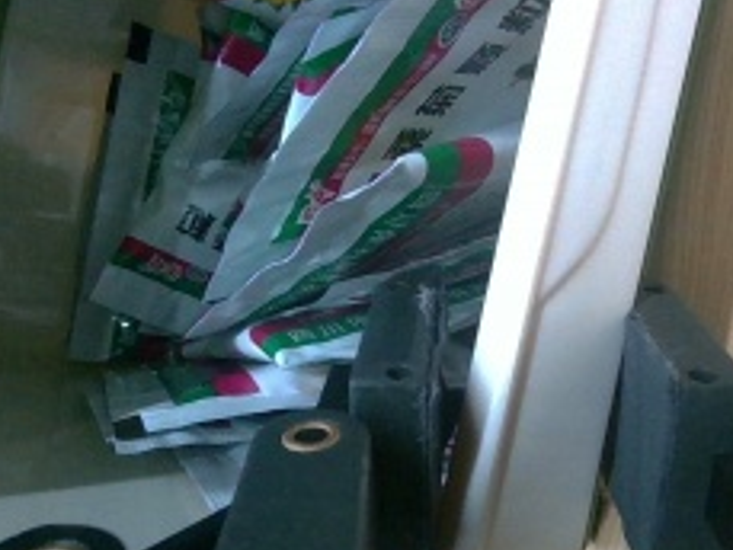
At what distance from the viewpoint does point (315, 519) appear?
6.1 centimetres

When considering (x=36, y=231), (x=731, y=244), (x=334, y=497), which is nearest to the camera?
(x=334, y=497)

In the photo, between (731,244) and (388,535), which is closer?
(388,535)

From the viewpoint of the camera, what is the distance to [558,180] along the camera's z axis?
0.261ft

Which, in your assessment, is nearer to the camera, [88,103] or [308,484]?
[308,484]

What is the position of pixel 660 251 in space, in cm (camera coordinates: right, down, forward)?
(5.8, -0.5, 13.2)

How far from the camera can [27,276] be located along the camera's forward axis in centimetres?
18.2

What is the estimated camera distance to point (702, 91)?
0.130 meters

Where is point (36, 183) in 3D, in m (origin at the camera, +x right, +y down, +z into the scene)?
(-0.081, -0.022, 0.185)

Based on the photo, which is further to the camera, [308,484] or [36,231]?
[36,231]

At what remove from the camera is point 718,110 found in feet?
0.414

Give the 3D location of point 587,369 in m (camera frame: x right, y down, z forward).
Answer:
(0.027, 0.011, 0.081)

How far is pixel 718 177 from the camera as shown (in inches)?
4.85

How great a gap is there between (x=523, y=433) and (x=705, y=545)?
23 mm

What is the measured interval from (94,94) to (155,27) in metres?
0.024

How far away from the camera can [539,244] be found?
0.079 meters

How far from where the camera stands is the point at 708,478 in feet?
0.225

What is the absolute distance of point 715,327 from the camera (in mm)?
117

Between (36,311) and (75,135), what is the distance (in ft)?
0.148

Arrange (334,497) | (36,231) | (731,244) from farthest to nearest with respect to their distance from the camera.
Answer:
1. (36,231)
2. (731,244)
3. (334,497)

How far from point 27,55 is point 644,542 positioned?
0.180 metres
